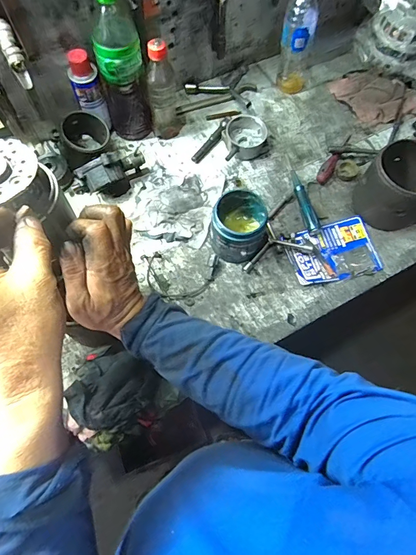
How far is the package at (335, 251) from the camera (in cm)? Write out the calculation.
Edges: (291, 264), (372, 242)
Actual size parallel to the image plane ~ 15.6 cm
Apparent size = sqrt((372 - 291)**2 + (264 - 242)**2) = 84 px
Focal length ~ 360 px
Distance = focal length * actual size / apparent size = 360 * 15.6 / 84 = 66.9 cm
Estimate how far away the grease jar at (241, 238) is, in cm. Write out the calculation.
Edges: (238, 188), (238, 264)
Actual size parallel to the image plane ~ 13.1 cm
Apparent size = 264 - 188 = 76 px
Distance = focal length * actual size / apparent size = 360 * 13.1 / 76 = 62.1 cm
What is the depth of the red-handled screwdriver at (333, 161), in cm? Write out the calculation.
Edges: (350, 134), (319, 184)
Actual size parallel to the image plane ~ 12.0 cm
Apparent size = sqrt((350 - 319)**2 + (184 - 134)**2) = 59 px
Distance = focal length * actual size / apparent size = 360 * 12.0 / 59 = 73.2 cm
